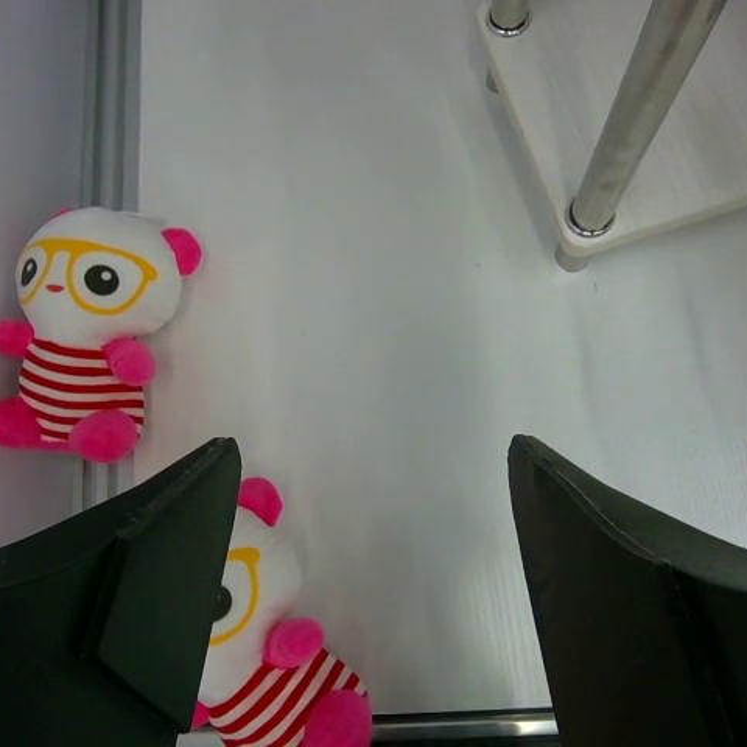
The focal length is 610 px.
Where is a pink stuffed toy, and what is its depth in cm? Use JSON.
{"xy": [98, 273], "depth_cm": 40.1}
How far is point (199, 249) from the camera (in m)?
0.455
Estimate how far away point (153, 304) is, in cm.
42.0
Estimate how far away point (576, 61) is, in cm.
40.4
